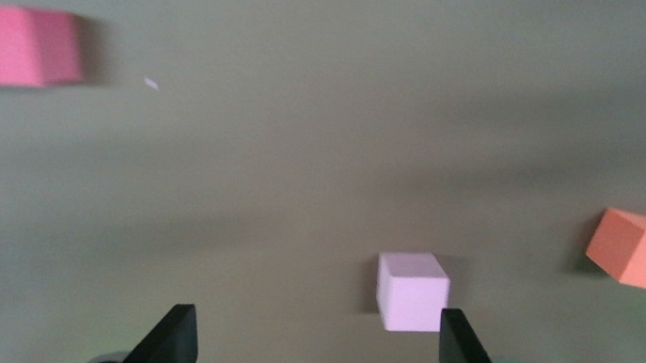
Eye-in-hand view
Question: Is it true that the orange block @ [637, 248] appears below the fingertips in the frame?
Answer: No.

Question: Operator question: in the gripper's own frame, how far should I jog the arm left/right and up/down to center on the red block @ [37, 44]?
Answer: Left 23.9 cm, then up 15.1 cm.

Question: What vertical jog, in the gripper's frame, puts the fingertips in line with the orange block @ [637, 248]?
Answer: Down 3.6 cm.

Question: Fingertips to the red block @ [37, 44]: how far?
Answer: 33.5 cm.

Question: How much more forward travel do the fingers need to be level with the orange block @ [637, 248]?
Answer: 24.8 cm.

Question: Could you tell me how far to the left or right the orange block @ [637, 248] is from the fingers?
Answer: Right 30.6 cm.

